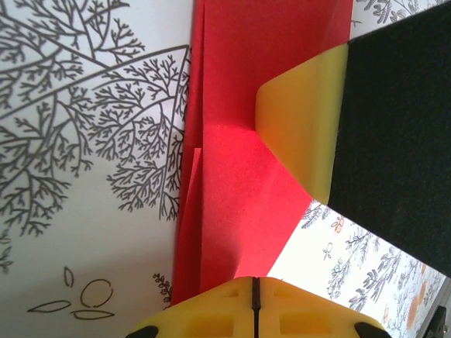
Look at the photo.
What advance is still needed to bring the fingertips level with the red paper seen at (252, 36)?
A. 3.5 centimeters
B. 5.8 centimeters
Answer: A
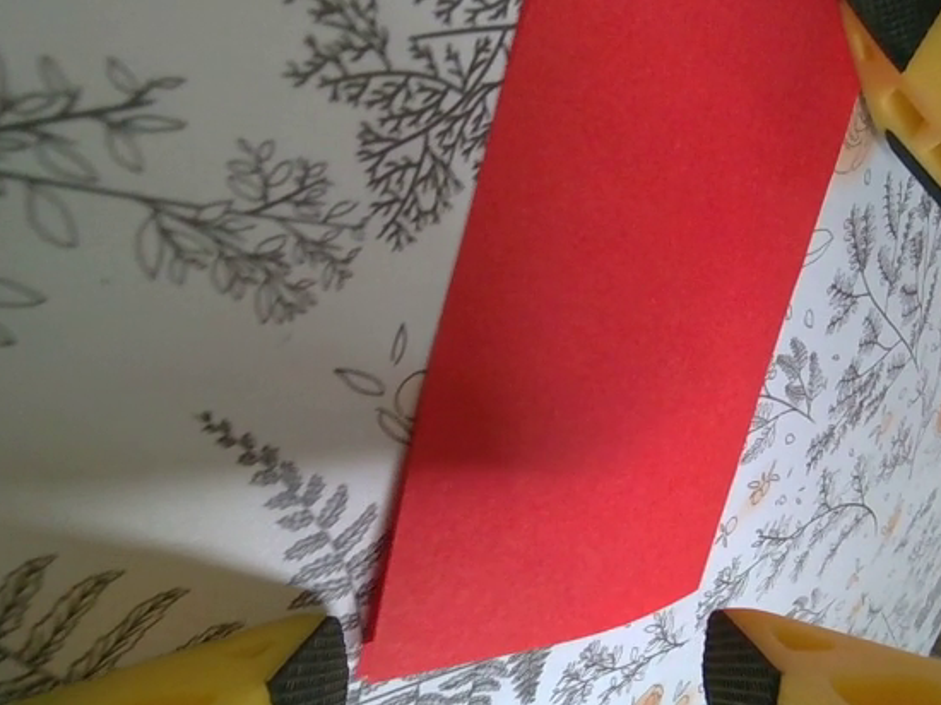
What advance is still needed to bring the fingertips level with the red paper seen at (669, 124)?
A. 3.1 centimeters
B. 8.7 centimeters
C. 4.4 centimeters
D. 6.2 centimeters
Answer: C
